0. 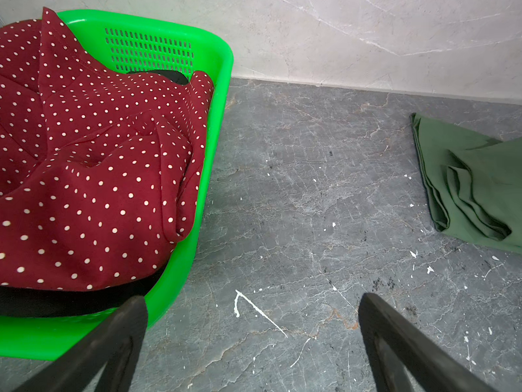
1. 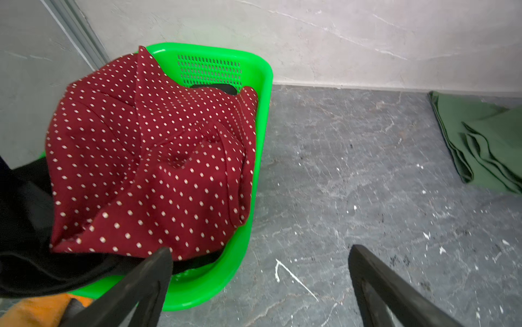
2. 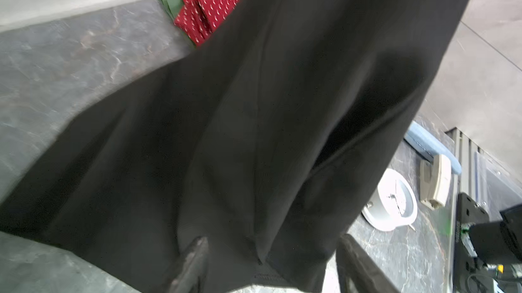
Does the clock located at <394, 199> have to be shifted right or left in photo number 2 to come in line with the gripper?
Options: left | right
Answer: left
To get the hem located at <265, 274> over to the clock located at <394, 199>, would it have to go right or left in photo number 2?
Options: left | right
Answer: right
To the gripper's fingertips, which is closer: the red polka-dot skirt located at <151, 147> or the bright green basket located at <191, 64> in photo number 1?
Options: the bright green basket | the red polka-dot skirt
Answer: the red polka-dot skirt
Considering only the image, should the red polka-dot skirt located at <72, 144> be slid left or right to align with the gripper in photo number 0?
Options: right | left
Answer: right
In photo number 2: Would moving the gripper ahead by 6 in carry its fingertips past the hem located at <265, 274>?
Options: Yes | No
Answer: Yes
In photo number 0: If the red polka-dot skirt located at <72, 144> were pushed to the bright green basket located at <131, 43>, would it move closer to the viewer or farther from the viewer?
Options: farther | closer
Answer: farther
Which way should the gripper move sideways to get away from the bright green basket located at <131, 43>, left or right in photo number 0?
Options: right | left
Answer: right
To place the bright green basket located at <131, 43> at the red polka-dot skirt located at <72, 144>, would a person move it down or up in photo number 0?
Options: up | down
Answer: down
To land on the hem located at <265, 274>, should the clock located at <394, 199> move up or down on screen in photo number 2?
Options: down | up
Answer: down
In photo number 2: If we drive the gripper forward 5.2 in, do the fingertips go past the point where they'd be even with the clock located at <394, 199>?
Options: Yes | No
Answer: No
